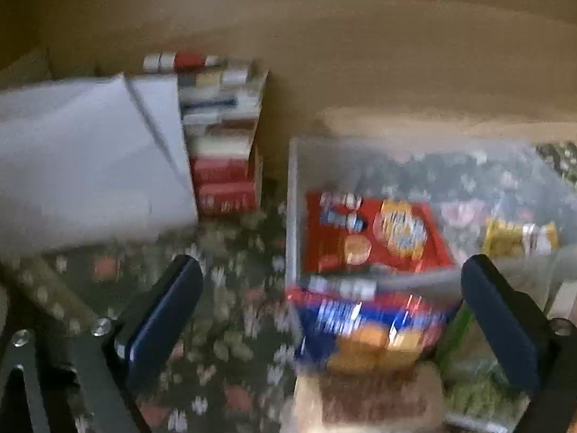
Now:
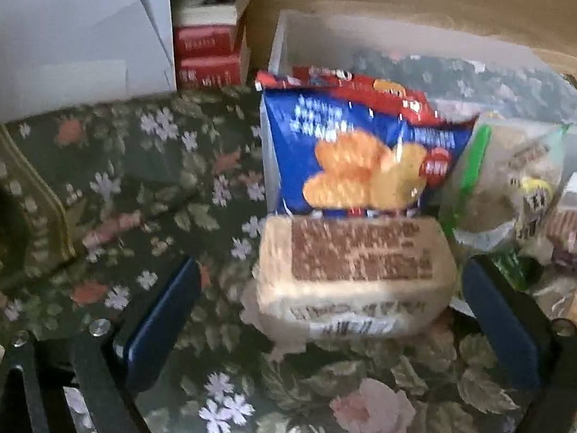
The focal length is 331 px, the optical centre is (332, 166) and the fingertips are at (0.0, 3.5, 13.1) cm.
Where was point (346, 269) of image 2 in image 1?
[362, 414]
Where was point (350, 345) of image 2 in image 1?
out of view
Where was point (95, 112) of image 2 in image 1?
[127, 251]
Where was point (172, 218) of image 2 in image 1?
[212, 348]
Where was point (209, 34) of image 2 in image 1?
[224, 166]
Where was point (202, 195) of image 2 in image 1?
[235, 325]
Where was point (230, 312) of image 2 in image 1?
[271, 428]
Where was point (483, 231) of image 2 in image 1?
[475, 360]
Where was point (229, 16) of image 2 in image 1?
[242, 149]
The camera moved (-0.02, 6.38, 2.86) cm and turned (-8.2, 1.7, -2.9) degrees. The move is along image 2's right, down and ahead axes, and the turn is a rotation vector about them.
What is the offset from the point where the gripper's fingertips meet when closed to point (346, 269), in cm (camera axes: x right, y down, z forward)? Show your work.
In image 1: (362, 414)
Lens distortion: too large to triangulate
Depth ≈ 11.0 cm
Right of the camera = (x - centre x) × depth / focal length = (346 - 332) × 11.0 / 331 = 0.5 cm
Down from the camera = (y - centre y) × depth / focal length = (269 - 166) × 11.0 / 331 = 3.4 cm
From the fingertips = (right, down, depth) - fingertips = (0.5, 3.4, 11.0) - (0.0, 3.5, 13.1) = (0.5, -0.1, -2.1) cm
Between the fingers? yes
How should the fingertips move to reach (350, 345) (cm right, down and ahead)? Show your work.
In image 1: out of view, so can't triangulate
Depth ≈ 13.6 cm
Right of the camera ≈ 0.8 cm
Down from the camera ≈ 8.2 cm
From the fingertips = (right, down, depth) - fingertips = (0.8, 8.2, 13.6) - (0.0, 3.5, 13.1) = (0.8, 4.7, 0.5) cm
Between the fingers? no
